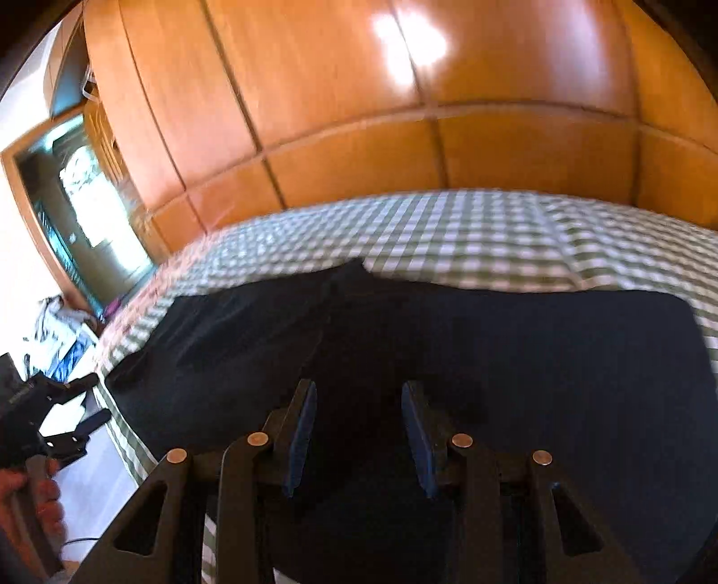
Distance from camera to point x=151, y=289 minus distance to point x=577, y=247: what is it? Answer in a sentence.
=> The gap is 308 millimetres.
I'd like the distance from the camera to point x=388, y=209. Answer in a sentence.
=> I'd estimate 422 millimetres.
Checking: how far is point x=526, y=421 from my camera right now? Tell me briefly.
=> Looks like 135 millimetres.
For this image, determine the depth of point x=567, y=260. Tell me briefly.
=> Maybe 228 millimetres.
Is point x=539, y=249 less than 130 millimetres from the camera? Answer yes or no.
=> No.
